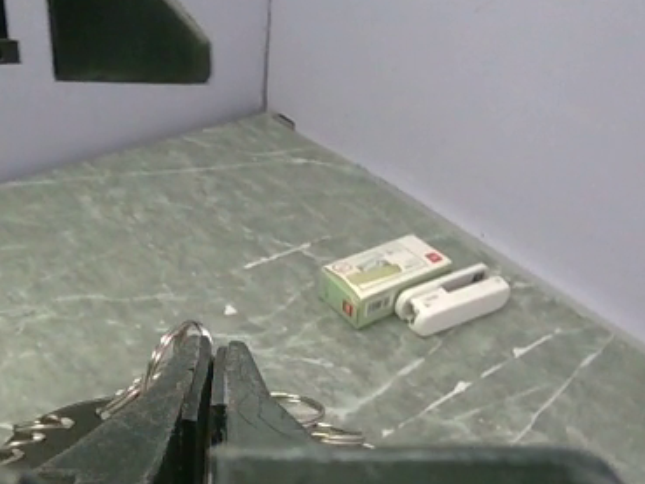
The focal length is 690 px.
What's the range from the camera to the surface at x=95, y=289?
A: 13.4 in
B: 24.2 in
B
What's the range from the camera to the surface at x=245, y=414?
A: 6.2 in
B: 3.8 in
B
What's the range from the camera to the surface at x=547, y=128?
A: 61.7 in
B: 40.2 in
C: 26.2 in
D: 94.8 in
C
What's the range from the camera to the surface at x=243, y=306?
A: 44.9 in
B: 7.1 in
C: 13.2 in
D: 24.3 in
D
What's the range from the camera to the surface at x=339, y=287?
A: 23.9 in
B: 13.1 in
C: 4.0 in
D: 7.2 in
A
